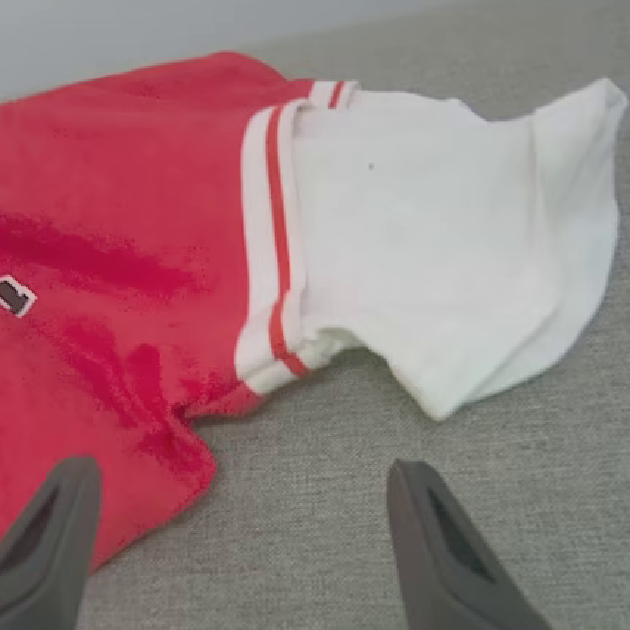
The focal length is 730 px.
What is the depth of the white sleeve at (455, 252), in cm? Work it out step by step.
Physical size ≈ 8.5 cm
Edge pixels: (306, 260), (615, 244)
Size in pixels = √((615 - 306)² + (260 - 244)²) = 309 px
Depth = focal length · physical size / size in pixels = 730 · 8.5 / 309 = 20.1 cm
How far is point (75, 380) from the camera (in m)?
0.192
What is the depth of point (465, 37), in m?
0.307
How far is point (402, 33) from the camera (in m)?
0.323
